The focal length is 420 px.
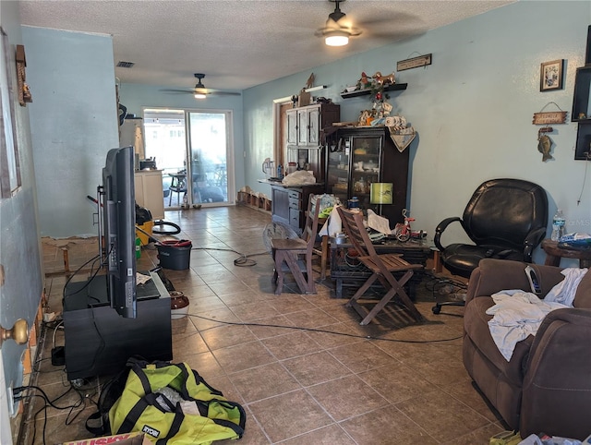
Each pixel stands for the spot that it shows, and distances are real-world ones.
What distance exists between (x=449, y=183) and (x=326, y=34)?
1.87 metres

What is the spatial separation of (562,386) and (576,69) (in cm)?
238

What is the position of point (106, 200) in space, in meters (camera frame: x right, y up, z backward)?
(-0.92, 0.11, -2.06)

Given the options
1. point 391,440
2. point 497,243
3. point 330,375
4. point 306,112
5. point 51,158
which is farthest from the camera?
point 306,112

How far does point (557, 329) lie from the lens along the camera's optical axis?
1.68 metres

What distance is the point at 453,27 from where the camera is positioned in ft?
13.1

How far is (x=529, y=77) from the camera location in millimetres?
3387

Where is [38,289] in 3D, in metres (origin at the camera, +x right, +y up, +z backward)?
(-1.89, -0.49, -3.10)

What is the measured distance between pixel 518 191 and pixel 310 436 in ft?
8.56

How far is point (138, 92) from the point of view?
8.02 meters

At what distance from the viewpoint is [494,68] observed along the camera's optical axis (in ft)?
12.0

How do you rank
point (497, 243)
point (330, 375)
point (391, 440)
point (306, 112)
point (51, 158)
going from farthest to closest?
point (306, 112), point (51, 158), point (497, 243), point (330, 375), point (391, 440)

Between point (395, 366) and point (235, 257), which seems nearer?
point (395, 366)

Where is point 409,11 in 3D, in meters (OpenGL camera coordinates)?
(0.99, 1.83, -3.66)

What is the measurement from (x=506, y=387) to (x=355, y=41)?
389 cm

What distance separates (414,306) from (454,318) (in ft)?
1.20

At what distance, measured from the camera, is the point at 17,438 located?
1915mm

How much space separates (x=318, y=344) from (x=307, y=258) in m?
1.03

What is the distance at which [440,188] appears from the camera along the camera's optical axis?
430 cm

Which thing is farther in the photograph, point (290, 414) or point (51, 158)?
point (51, 158)

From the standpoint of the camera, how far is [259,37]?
14.8ft

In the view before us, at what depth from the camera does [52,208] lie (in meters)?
4.43

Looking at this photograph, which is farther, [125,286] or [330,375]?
[330,375]
